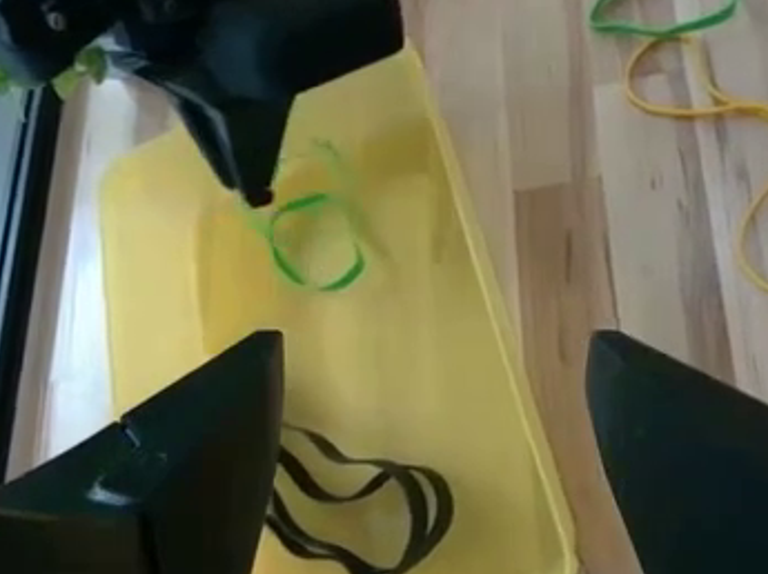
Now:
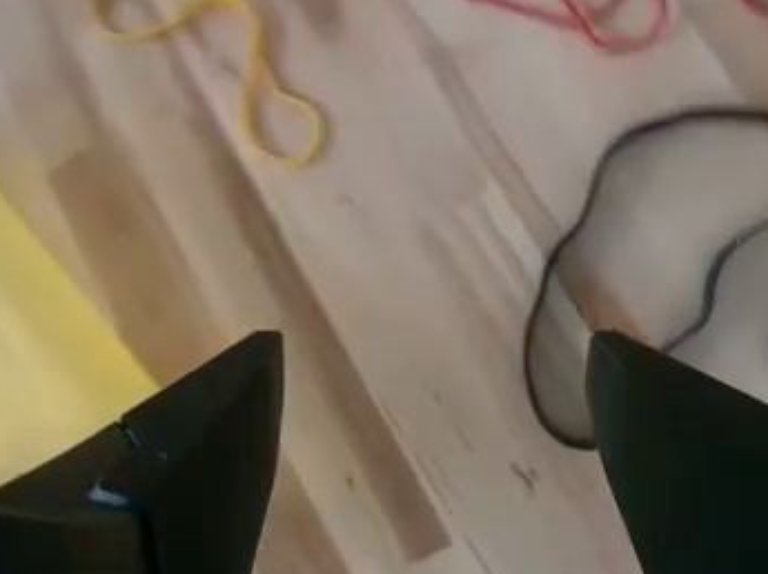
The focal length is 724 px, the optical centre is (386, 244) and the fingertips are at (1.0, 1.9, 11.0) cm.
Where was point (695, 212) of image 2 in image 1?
out of view
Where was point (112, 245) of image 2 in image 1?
[550, 282]
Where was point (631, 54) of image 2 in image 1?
out of view
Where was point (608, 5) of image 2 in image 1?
out of view
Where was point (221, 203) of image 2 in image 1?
[677, 291]
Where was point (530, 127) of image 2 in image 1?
out of view
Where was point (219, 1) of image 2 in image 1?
[762, 112]
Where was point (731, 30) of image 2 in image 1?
out of view
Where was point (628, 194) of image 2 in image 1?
out of view
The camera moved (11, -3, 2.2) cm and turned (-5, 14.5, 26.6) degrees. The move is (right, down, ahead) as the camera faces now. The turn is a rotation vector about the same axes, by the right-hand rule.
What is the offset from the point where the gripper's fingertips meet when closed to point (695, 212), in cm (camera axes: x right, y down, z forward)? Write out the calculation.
In image 1: out of view, so can't triangulate
Depth ~ 27.1 cm
Right of the camera = (x - centre x) * depth / focal length = (695 - 386) * 27.1 / 724 = 11.6 cm
Down from the camera = (y - centre y) * depth / focal length = (212 - 244) * 27.1 / 724 = -1.2 cm
Offset = (right, down, depth) - fingertips = (11.6, -1.2, 27.1) - (1.0, 1.9, 11.0) = (10.6, -3.1, 16.1) cm
Would the fingertips close on that exact spot? no
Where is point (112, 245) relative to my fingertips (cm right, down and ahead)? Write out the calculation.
In image 1: (550, 282)
Lens distortion: small
With the camera's turn undone = (550, 282) rotated by (5, -14.5, -26.6) degrees = (356, 186)
Parallax in x = 356 - 112 = 244 px
Pixels from centre = 356 - 386 = -30 px
Depth = (focal length * move right - pixels from centre * move ahead) / parallax = (724 * 11 - (-30) * 2.2) / 244 = (7964 - (-66)) / 244 = 8030 / 244 = 32.9 cm
Right of the camera = (x - centre x) * depth / focal length = (112 - 386) * 32.9 / 724 = -12.5 cm
Down from the camera = (y - centre y) * depth / focal length = (245 - 244) * 32.9 / 724 = 0.0 cm
Offset = (right, down, depth) - fingertips = (-12.5, 0.0, 32.9) - (1.0, 1.9, 11.0) = (-13.5, -1.9, 21.9) cm
Would the fingertips close on that exact spot? no
